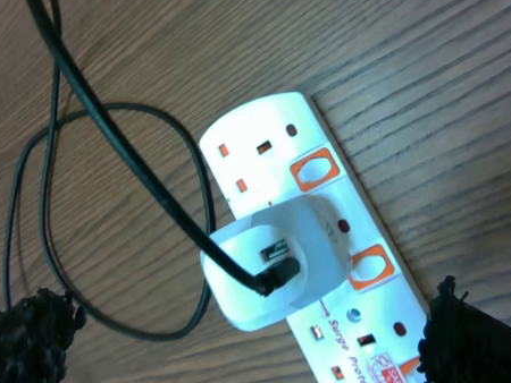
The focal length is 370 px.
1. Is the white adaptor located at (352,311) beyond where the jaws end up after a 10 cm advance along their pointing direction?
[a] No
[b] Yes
a
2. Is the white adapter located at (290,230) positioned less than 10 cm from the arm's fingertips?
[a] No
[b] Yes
b
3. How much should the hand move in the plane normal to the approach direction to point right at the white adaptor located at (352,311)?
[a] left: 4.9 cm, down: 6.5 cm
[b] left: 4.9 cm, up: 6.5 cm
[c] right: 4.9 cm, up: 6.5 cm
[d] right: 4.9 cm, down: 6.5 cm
d
